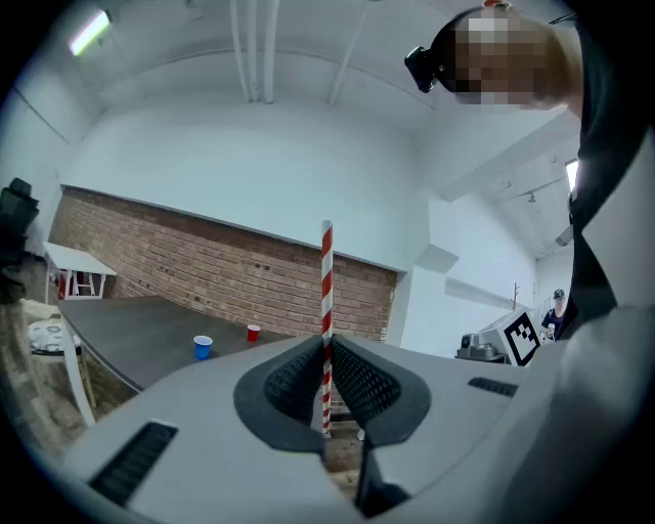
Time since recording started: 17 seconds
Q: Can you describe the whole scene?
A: A gripper with black textured fingers holds a striped straw upright in a white-walled room with a section of exposed brick. A dark table with a blue cup and a red cup is on the left, along with some furniture further back. A person wearing a head-mounted device leans in at the upper right, and another person is visible in the background.
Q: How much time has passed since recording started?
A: 17 seconds have passed since recording started.
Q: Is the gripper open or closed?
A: The gripper is nearly closed, with its two jaws pinched together around an object.
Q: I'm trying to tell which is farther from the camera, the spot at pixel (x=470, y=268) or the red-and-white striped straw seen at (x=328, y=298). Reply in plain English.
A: That's the spot at pixel (x=470, y=268).
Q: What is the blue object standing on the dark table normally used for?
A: It is a cup, normally used for holding drinks.
